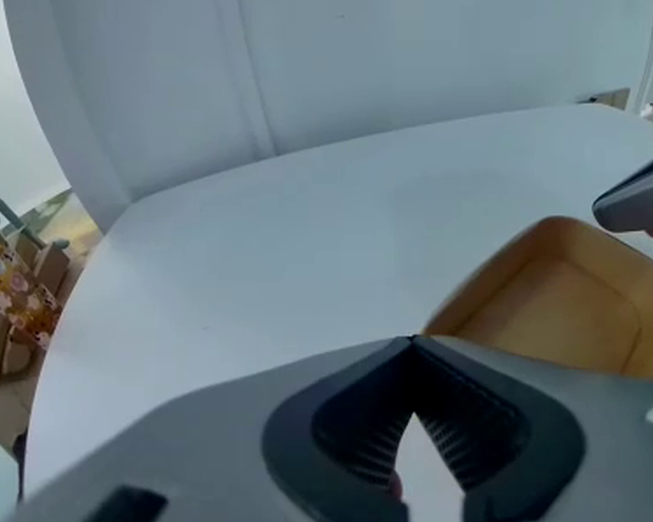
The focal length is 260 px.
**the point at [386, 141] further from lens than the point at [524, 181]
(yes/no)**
Yes

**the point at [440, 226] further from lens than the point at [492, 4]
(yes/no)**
No

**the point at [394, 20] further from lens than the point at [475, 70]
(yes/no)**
No

